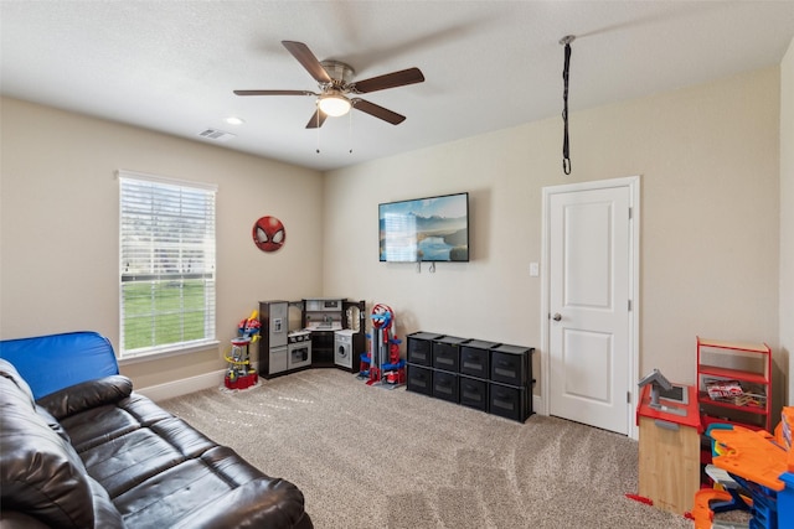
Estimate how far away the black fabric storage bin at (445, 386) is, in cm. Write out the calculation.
Edges: (446, 371), (446, 400)
True span ≈ 29.6 cm
Span in pixels = 400 − 371 = 29 px
Focal length ≈ 370 px
Depth = focal length × true span ÷ span in pixels = 370 × 29.6 ÷ 29 = 377.7 cm
